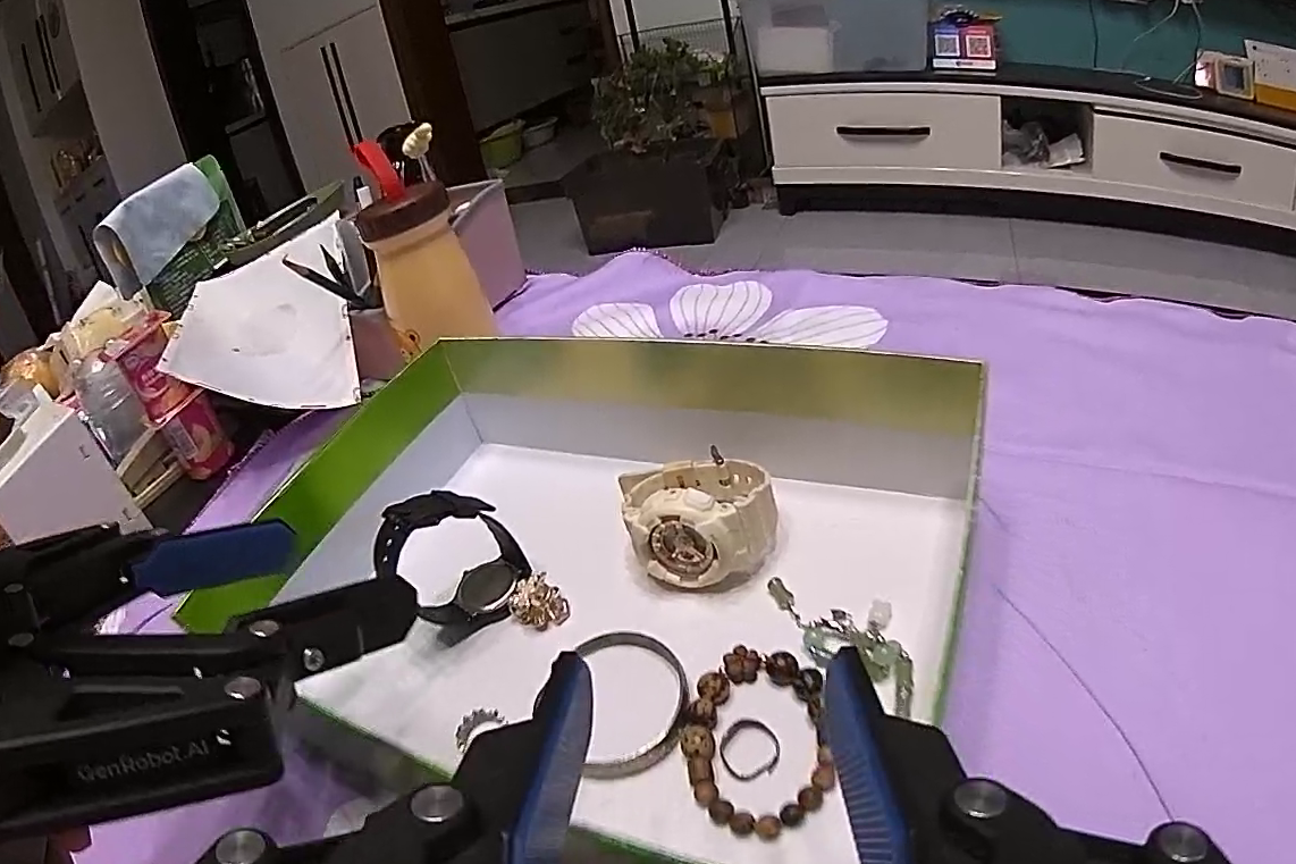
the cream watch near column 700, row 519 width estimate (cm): 5.9
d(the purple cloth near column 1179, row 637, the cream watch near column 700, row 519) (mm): 197
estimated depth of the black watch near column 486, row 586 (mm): 300
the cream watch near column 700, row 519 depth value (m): 0.264
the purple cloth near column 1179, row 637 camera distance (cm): 22.6
